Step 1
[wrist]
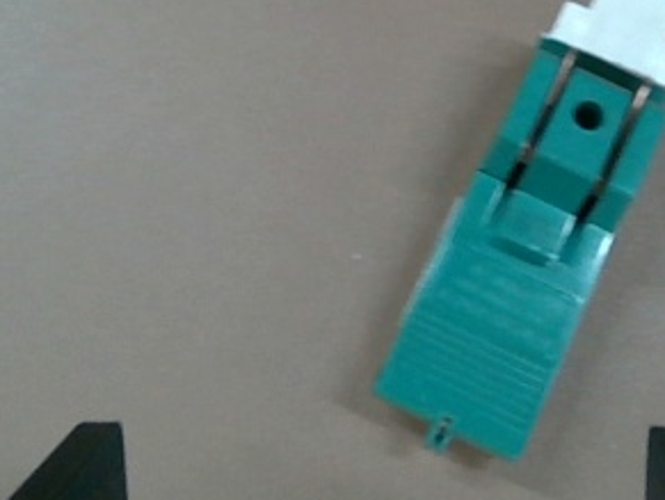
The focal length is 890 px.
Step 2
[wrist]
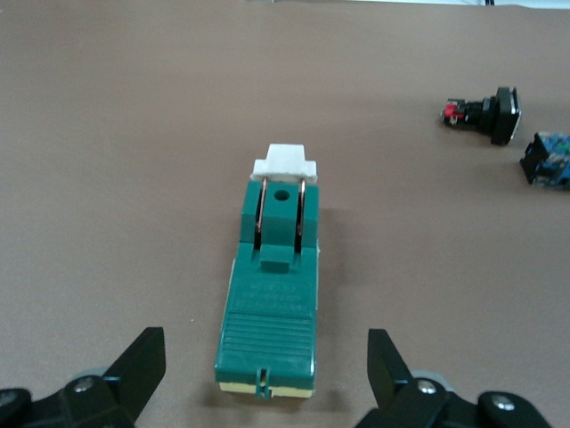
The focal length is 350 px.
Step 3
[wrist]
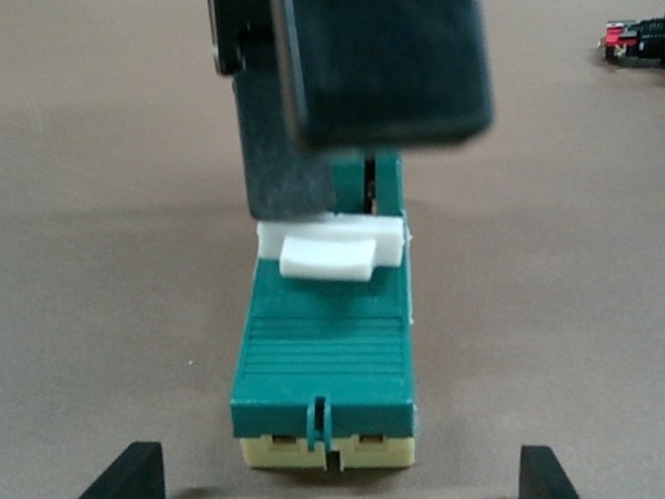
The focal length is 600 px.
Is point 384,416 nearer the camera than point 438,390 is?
yes
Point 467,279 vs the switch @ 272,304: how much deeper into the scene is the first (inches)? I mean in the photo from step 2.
2.0
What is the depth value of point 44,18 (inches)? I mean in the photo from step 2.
19.3
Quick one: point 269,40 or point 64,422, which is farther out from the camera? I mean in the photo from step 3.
point 64,422
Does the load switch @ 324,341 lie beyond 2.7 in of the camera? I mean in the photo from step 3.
yes
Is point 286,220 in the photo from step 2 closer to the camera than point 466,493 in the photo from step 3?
no
